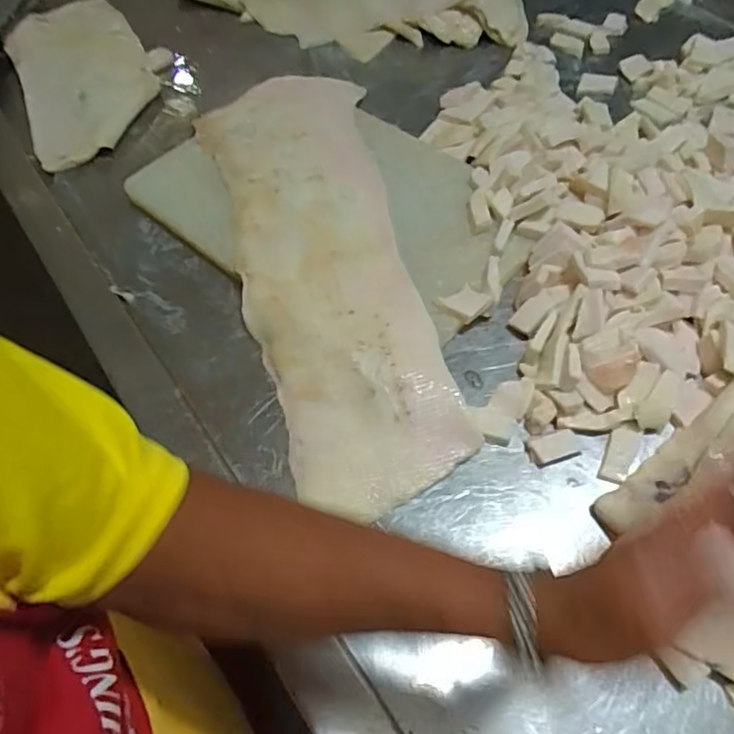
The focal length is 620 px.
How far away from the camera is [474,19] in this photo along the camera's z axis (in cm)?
84.7

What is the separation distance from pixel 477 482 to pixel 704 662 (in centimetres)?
21.3

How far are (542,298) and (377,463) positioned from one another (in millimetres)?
241

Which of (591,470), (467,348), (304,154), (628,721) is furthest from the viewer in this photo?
(304,154)

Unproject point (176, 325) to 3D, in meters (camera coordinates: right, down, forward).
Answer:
(-0.199, -0.044, 0.642)

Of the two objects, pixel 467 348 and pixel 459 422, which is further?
pixel 467 348

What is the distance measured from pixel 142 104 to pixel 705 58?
0.75 metres

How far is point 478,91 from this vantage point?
79.0 cm

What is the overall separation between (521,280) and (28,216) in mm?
569

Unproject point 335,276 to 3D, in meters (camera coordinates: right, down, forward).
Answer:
(-0.032, -0.092, 0.627)

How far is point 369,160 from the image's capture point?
0.73m

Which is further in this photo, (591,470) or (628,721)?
(591,470)

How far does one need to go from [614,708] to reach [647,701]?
1.00 inches

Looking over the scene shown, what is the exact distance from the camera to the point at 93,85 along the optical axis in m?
0.80

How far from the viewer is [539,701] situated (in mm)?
462

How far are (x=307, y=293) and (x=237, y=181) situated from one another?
0.18 meters

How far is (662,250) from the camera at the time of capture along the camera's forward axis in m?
0.60

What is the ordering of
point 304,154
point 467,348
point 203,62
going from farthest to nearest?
point 203,62
point 304,154
point 467,348

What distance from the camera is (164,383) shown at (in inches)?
23.81

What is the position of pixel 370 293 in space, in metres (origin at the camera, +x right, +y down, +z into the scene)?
(0.003, -0.073, 0.617)

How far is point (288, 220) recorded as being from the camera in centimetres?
67.3

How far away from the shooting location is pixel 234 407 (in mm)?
598
